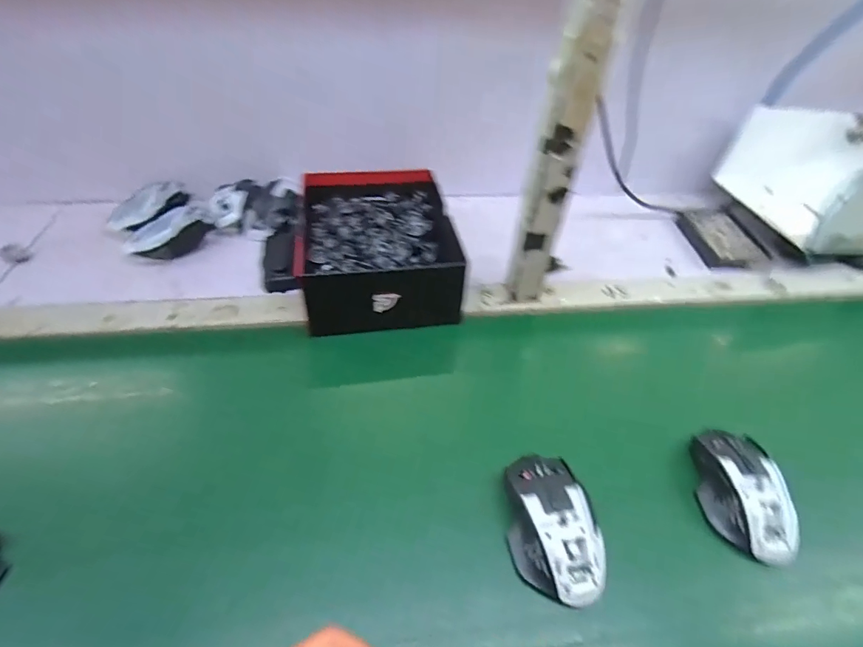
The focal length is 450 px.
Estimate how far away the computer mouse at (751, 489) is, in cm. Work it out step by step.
Edges: (720, 429), (768, 565)
True span ≈ 13.0 cm
Span in the image = √((768 - 720)² + (565 - 429)²) = 144 px
Distance = focal length × true span / span in the image = 450 × 13.0 / 144 = 40.6 cm
